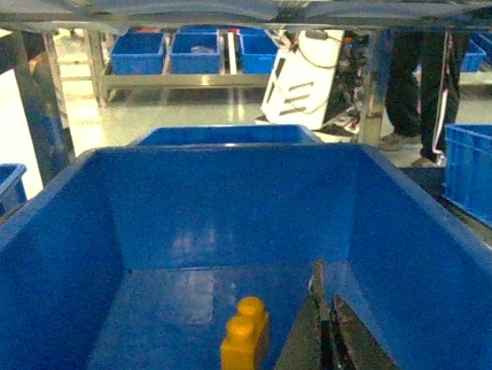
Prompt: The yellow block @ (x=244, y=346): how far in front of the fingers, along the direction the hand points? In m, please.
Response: 0.225

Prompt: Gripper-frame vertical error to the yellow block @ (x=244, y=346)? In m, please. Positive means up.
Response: -0.250

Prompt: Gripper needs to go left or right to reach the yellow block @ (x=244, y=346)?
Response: left

